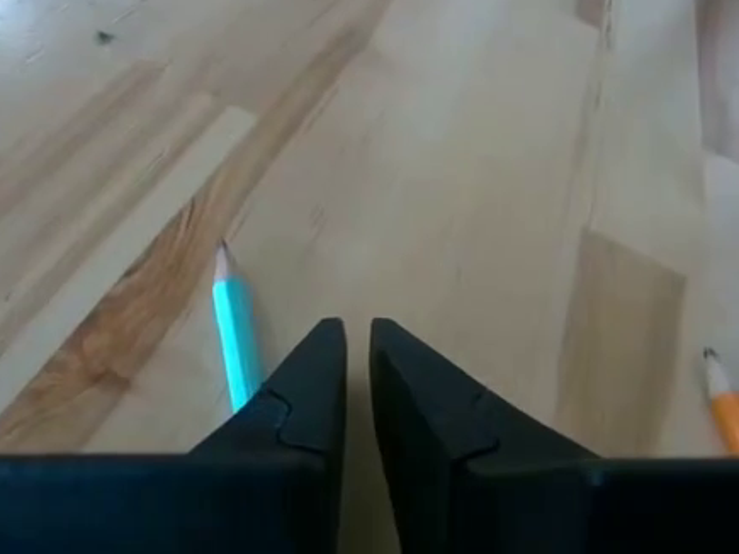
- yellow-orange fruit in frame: No.
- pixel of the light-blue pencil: column 230, row 325
